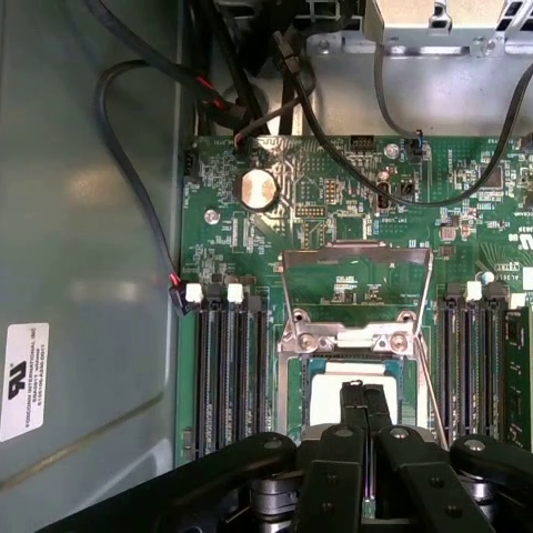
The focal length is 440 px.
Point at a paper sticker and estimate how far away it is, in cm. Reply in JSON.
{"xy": [28, 339], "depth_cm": 12.1}
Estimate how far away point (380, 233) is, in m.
0.23
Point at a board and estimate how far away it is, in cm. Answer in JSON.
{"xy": [506, 238], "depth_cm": 22.7}
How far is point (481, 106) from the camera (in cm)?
24.7
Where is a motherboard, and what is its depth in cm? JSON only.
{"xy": [529, 341], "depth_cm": 19.3}
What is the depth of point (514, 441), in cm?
20.7
